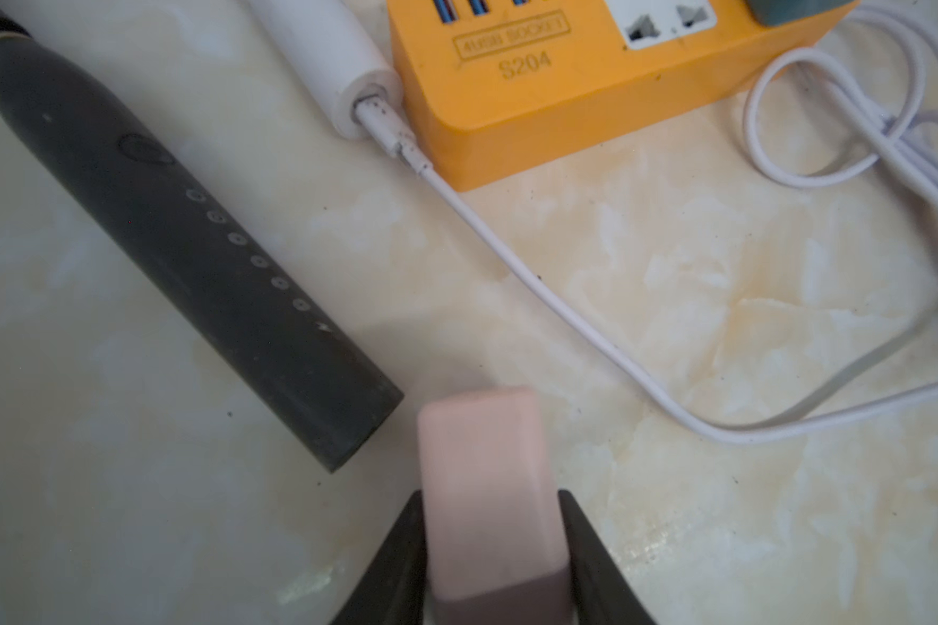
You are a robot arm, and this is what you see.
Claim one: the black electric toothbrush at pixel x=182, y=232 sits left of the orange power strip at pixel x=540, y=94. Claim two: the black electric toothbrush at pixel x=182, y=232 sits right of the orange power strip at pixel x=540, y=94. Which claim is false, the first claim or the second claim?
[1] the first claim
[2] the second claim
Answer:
2
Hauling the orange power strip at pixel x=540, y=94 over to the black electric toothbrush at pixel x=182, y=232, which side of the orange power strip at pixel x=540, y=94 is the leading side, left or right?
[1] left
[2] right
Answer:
1
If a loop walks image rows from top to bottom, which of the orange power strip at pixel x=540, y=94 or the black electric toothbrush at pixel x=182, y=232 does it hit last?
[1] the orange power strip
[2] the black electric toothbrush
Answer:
2
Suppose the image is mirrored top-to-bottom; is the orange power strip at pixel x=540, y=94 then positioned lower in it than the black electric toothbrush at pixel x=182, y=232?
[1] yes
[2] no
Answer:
1
